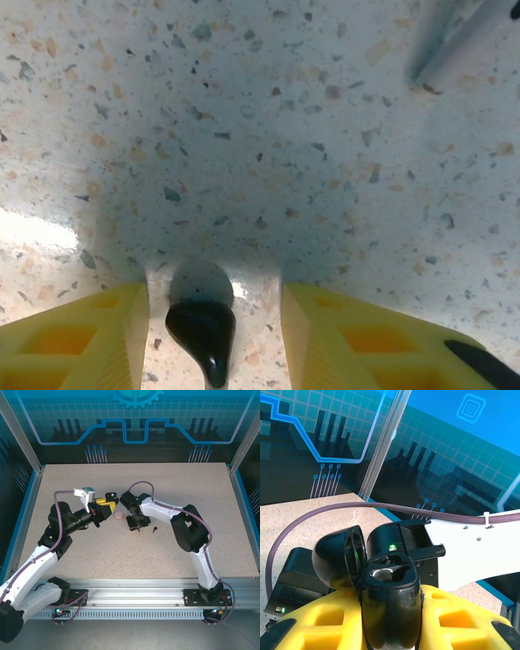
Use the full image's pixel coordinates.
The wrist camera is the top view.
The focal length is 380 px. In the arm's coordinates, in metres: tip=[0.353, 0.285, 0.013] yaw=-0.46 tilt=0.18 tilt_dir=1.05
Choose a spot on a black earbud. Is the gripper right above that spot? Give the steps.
Black earbud: pixel (202, 333)
Spot straight below the gripper: (214, 301)
Offset right in the picture: about -0.002 m
Offset up in the picture: about -0.002 m
Picture right, in the arm's axes = (cos(yaw), sin(yaw)) = (cos(-0.46), sin(-0.46)) = (0.896, -0.444)
Picture up, in the arm's axes = (-sin(yaw), cos(yaw)) = (0.444, 0.896)
Move = offset right * picture right + offset up * picture up = -0.002 * (0.896, -0.444) + (-0.002) * (0.444, 0.896) = (-0.003, -0.001) m
Target = tip + move = (0.353, 0.285) + (-0.003, -0.001) = (0.350, 0.284) m
Distance to move = sqrt((-0.003)^2 + (-0.001)^2) = 0.003 m
Lined up (within 0.02 m)? 0.003 < 0.02, so yes
